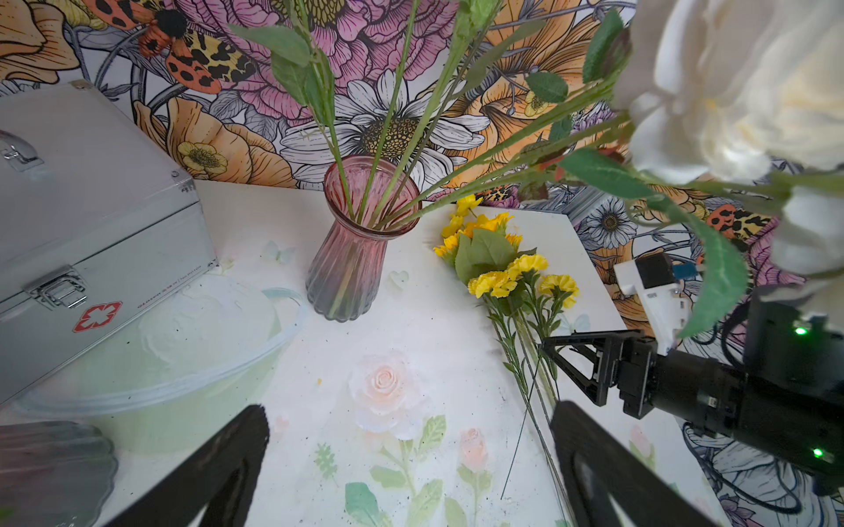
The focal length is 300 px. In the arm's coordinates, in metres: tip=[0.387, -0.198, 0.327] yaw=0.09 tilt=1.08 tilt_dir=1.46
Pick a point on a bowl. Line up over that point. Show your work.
Bowl: at (159, 348)
Where the gripper would land: (318, 451)
Gap right in the image ≈ -0.196 m
Gap up in the image ≈ 0.095 m
Image right, in the arm's axes = (cos(yaw), sin(yaw)) = (cos(0.09), sin(0.09)) = (0.996, 0.090)
Image up, in the arm's axes = (-sin(yaw), cos(yaw)) = (-0.090, 0.996)
Move = gap right * image right + gap up * image up = -0.196 * (0.996, 0.090) + 0.095 * (-0.090, 0.996) = (-0.204, 0.077) m
Target = tip + move = (0.387, -0.198) + (-0.204, 0.077) = (0.183, -0.121) m
Length of the move = sqrt((-0.204)^2 + 0.077^2) = 0.218 m
Lined up before moving (within 0.02 m)? 0.218 >= 0.02, so no
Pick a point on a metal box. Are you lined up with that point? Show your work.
Metal box: at (91, 205)
Where the gripper would land: (318, 451)
Gap right in the image ≈ -0.226 m
Gap up in the image ≈ 0.159 m
Image right, in the arm's axes = (cos(yaw), sin(yaw)) = (cos(0.09), sin(0.09)) = (0.996, 0.090)
Image up, in the arm's axes = (-sin(yaw), cos(yaw)) = (-0.090, 0.996)
Move = gap right * image right + gap up * image up = -0.226 * (0.996, 0.090) + 0.159 * (-0.090, 0.996) = (-0.239, 0.138) m
Target = tip + move = (0.387, -0.198) + (-0.239, 0.138) = (0.148, -0.060) m
Length of the move = sqrt((-0.239)^2 + 0.138^2) = 0.276 m
Lined up (within 0.02 m)? 0.276 >= 0.02, so no
